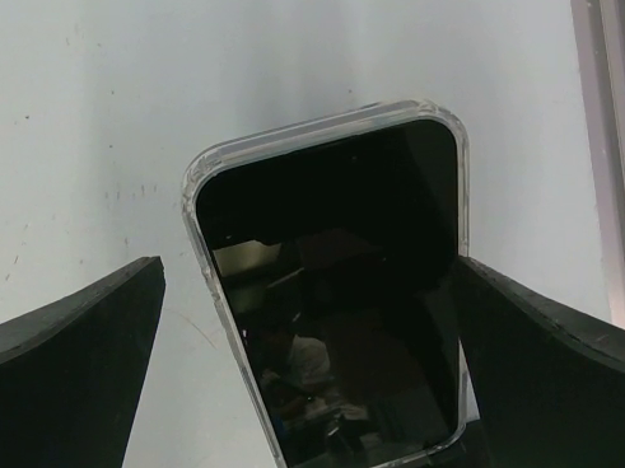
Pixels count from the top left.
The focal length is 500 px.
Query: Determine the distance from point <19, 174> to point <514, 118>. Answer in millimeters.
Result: About 295 mm.
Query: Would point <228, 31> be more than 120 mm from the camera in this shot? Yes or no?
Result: Yes.
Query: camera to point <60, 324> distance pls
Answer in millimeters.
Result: 92 mm from the camera.
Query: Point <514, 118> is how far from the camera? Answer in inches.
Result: Point <514, 118> sits about 11.5 in away.
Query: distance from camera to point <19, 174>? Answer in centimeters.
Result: I'd estimate 28.7 cm.
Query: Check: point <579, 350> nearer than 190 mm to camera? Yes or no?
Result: Yes.
